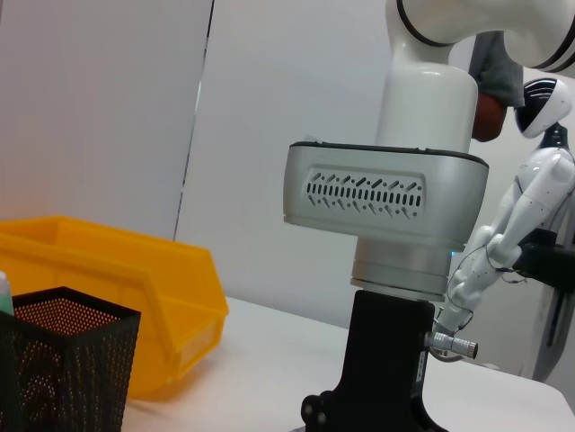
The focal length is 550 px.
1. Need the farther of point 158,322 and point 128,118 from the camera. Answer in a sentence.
Of point 158,322 and point 128,118, the more distant from the viewpoint is point 128,118.
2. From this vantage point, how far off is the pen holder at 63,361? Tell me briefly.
The pen holder at 63,361 sits 0.317 m from the camera.
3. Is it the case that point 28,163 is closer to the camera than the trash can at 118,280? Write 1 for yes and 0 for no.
0
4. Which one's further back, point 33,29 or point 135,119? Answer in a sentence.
Seen from the camera, of point 33,29 and point 135,119 the further one is point 135,119.
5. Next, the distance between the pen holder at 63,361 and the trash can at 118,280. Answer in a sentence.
The pen holder at 63,361 and the trash can at 118,280 sit about 0.150 m from each other.
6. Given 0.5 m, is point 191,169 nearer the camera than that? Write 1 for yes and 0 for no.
0
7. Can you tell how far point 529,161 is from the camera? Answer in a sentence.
In this image, the depth of point 529,161 is roughly 1.887 m.
